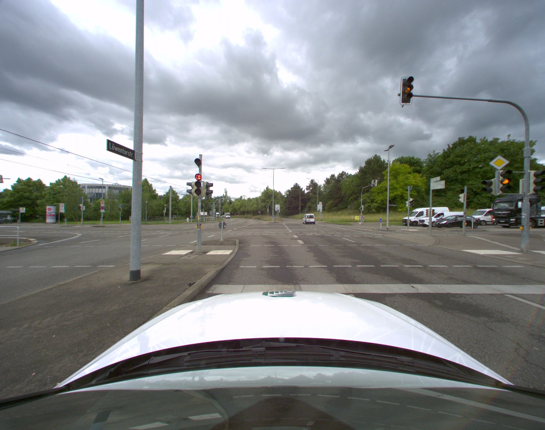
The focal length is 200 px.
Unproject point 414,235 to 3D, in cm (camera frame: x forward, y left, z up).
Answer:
(1420, -961, -147)

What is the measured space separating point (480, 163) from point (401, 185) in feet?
46.7

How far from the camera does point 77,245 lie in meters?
10.9

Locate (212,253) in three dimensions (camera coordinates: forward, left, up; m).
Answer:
(7.98, 2.51, -1.53)

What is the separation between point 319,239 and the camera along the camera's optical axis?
12.3 meters

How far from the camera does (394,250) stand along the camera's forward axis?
8.59 metres

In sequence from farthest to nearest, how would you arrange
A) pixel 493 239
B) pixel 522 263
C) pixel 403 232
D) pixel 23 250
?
pixel 403 232, pixel 493 239, pixel 23 250, pixel 522 263

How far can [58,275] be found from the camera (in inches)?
208

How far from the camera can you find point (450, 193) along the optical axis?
140 feet

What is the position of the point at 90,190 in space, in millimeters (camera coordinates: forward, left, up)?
(69130, 63146, 7818)

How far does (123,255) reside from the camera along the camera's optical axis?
25.8 ft

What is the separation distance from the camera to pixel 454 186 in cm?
4290

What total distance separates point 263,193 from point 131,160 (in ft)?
219

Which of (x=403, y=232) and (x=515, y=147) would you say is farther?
(x=515, y=147)

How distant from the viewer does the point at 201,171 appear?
8.24 m

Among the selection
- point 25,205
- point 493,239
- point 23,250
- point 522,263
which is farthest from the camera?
point 25,205

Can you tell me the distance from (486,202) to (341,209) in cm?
3410

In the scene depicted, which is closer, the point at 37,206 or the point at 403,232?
the point at 403,232

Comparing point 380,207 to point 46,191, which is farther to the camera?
point 46,191

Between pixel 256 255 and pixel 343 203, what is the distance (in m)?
66.8

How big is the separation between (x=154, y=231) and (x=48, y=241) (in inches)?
307

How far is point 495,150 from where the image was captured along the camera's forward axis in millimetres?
40253

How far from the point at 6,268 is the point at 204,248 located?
5706mm
